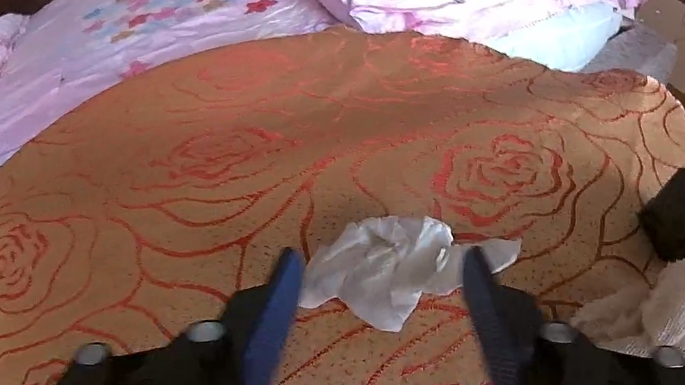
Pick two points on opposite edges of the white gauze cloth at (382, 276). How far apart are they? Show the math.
True size ≈ 3.9 cm
Edges: (373, 327), (394, 217)
Size in pixels = √((394 − 373)² + (327 − 217)²) = 112 px
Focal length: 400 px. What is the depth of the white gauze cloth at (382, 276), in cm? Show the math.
Distance = focal length × true size ÷ size in pixels = 400 × 3.9 ÷ 112 = 13.9 cm
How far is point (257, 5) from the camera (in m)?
0.620
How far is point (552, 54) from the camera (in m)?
0.707
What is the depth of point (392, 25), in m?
0.528
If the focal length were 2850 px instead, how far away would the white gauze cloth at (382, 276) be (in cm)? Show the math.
Distance = focal length × true size ÷ size in pixels = 2850 × 3.9 ÷ 112 = 99.2 cm
